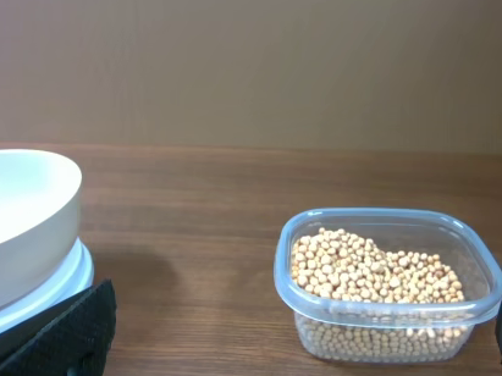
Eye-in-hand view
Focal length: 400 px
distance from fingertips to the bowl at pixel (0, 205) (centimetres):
38.2
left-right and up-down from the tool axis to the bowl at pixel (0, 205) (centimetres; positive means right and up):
[-28.0, -11.3]
